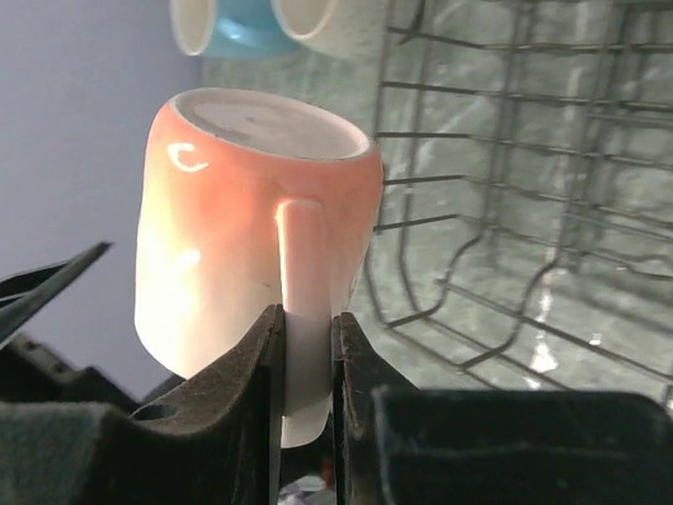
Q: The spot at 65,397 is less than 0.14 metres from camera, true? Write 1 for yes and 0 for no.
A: 0
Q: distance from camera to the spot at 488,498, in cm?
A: 2.9 centimetres
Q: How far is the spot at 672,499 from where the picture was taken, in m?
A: 0.029 metres
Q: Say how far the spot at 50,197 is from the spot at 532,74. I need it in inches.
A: 22.1 inches
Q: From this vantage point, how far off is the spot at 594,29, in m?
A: 0.282 metres
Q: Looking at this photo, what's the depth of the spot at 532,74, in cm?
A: 31.5 centimetres
